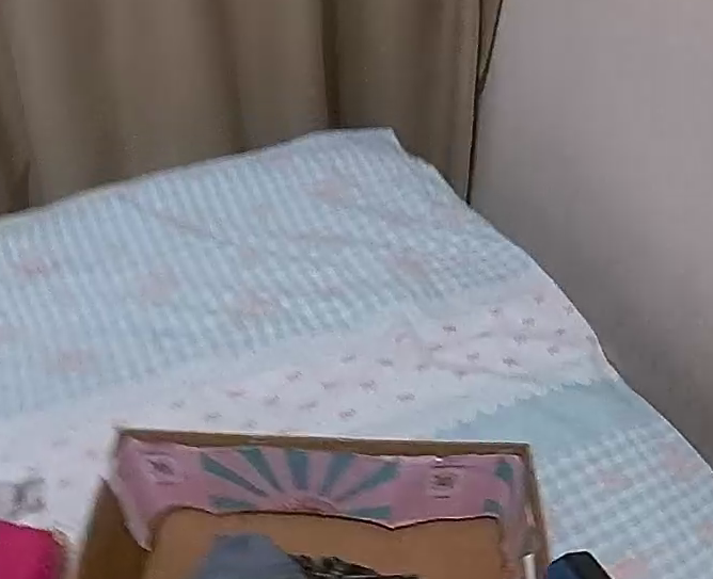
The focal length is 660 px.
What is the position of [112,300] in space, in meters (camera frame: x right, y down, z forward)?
(-0.277, 0.009, 0.718)

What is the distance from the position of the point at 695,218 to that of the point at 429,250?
13.08 inches

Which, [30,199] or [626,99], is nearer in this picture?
[626,99]

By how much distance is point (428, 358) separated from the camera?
660 millimetres

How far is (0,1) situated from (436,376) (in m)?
0.750

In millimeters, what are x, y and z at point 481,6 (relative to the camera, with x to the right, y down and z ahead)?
(207, -444, 956)

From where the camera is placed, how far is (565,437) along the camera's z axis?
588 millimetres

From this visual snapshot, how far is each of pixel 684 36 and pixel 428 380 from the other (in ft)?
1.605

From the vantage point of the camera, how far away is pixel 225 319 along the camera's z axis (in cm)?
70.1

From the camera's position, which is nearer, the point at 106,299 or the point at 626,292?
the point at 106,299

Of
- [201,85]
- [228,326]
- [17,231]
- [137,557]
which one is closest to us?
[137,557]

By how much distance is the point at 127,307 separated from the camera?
71.1 centimetres

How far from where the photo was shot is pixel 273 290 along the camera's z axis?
73.7cm

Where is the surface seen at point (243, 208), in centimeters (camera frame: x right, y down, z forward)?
(-14.1, -10.4, 82.8)

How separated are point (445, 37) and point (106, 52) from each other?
52.2cm

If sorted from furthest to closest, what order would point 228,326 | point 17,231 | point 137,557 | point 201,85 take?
1. point 201,85
2. point 17,231
3. point 228,326
4. point 137,557

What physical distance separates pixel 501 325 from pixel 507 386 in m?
0.088

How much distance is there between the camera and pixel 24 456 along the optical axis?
1.834ft

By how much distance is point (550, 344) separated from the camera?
26.86 inches

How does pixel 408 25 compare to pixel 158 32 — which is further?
pixel 408 25

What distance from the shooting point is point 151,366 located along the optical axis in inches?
25.58

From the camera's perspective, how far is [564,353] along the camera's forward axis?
26.58 inches
